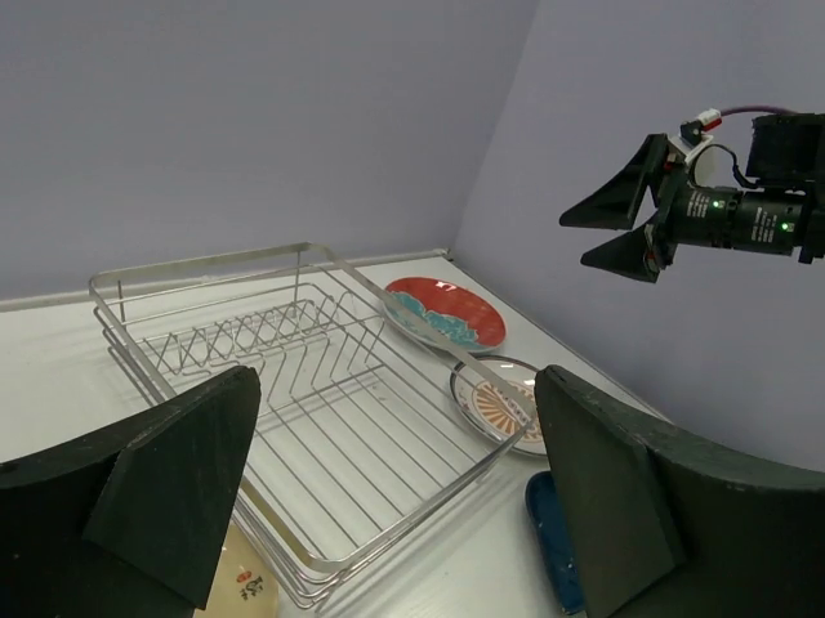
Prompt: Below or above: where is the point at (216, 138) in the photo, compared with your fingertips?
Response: above

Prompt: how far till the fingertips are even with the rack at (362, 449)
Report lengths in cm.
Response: 16.0 centimeters

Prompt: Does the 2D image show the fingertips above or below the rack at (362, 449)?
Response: above

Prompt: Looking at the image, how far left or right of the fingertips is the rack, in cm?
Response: 5.4 centimeters left

